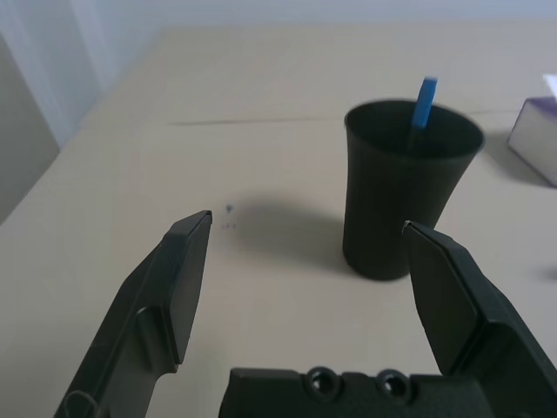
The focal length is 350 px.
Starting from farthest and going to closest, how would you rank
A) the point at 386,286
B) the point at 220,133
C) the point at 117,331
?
the point at 220,133
the point at 386,286
the point at 117,331

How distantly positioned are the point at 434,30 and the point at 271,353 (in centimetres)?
86.9

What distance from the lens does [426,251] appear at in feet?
0.362

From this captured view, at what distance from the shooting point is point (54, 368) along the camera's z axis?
236 millimetres

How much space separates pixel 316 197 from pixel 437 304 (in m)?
0.269

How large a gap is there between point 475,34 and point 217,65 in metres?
0.590

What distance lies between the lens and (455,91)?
1.815ft

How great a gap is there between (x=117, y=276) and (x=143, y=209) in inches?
3.50

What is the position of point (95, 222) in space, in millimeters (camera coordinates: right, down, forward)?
(-188, 12, 352)

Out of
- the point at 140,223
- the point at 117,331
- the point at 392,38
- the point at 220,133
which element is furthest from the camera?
the point at 392,38

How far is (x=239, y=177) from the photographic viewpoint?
1.312 feet

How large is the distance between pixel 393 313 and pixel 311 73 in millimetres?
513

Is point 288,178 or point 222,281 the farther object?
point 288,178

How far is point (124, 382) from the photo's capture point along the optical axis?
70mm

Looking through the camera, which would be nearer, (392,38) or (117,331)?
(117,331)

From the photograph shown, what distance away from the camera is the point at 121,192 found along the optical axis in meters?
0.390

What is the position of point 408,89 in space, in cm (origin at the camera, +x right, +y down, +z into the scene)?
(21.8, -20.3, 56.6)

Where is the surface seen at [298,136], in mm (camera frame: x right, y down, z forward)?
(29, -102, 466)

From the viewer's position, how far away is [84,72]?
96.6cm

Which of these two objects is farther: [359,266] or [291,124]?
[291,124]

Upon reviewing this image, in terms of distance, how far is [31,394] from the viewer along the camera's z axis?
0.224m

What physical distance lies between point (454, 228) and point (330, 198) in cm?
12.3

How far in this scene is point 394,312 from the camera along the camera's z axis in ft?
0.847
